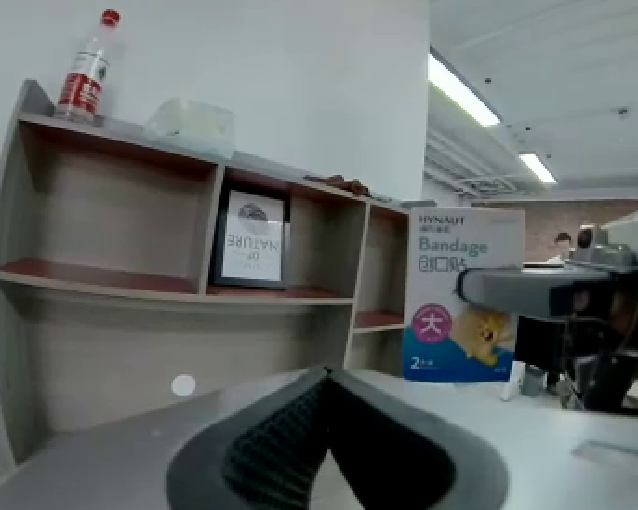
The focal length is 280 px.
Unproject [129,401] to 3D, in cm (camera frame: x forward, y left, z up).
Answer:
(47.7, 37.9, -30.2)

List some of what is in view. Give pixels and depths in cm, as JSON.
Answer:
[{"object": "bottle", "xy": [84, 67], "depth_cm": 31.0}, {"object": "box", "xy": [441, 263], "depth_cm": 20.2}]

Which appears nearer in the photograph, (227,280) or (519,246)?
(519,246)

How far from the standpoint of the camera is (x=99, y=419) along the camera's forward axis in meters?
0.444

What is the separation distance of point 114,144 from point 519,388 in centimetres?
336.2

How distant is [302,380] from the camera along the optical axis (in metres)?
0.105

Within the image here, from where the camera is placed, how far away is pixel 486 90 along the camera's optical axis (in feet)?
7.721

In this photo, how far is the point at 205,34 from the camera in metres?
0.476

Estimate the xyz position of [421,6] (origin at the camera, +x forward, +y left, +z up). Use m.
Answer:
(0.852, -0.421, 1.000)

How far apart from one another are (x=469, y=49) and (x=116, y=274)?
2816mm

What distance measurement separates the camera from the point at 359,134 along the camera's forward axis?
726mm

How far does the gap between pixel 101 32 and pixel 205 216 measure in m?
0.386

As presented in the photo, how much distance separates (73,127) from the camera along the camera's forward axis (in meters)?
0.288

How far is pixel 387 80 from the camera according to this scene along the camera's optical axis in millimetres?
768

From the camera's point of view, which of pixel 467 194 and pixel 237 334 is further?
pixel 467 194

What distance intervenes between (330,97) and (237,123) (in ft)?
0.887

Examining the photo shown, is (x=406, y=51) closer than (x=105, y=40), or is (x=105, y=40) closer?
(x=105, y=40)

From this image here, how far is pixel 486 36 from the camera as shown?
4.723 feet
